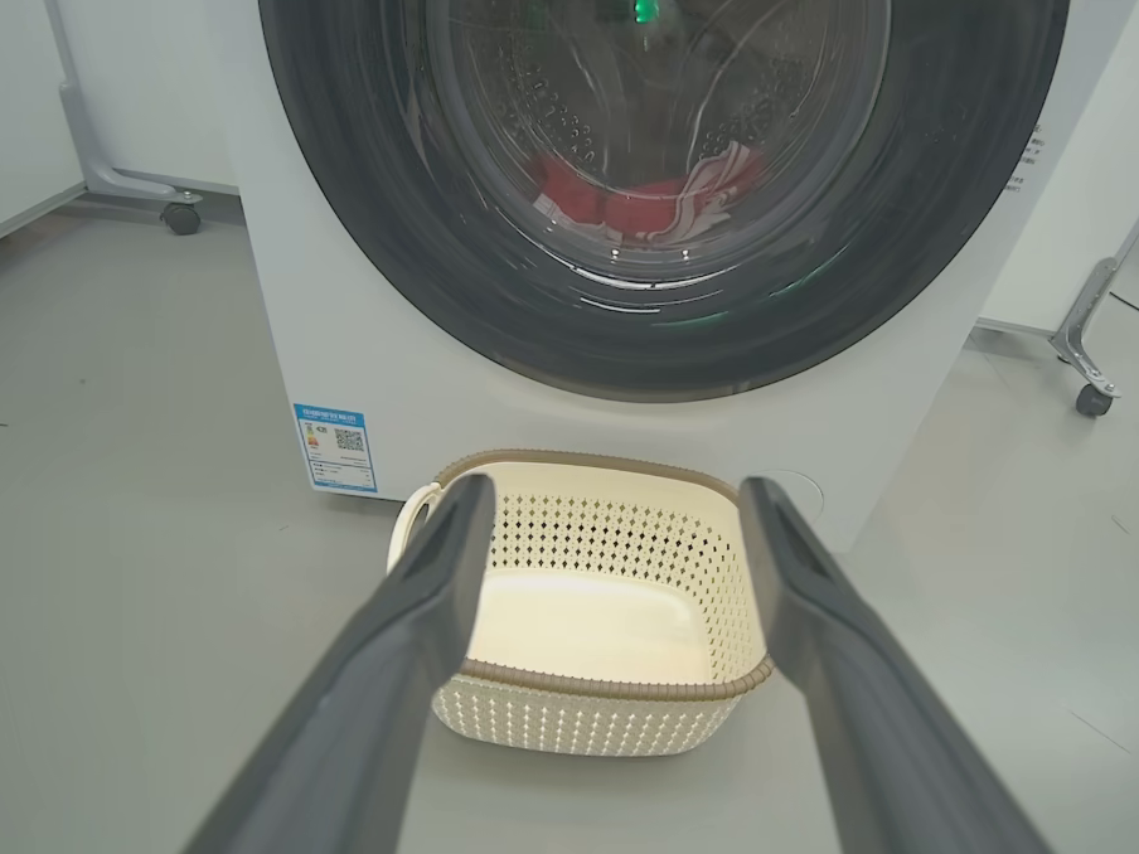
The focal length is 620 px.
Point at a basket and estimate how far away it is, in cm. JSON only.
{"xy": [602, 534], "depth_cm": 55.5}
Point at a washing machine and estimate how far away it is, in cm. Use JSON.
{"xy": [641, 175], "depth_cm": 47.4}
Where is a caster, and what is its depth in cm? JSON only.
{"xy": [182, 219], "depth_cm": 91.9}
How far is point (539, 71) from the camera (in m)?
0.425
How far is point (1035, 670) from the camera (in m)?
0.581
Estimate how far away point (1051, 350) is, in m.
1.150
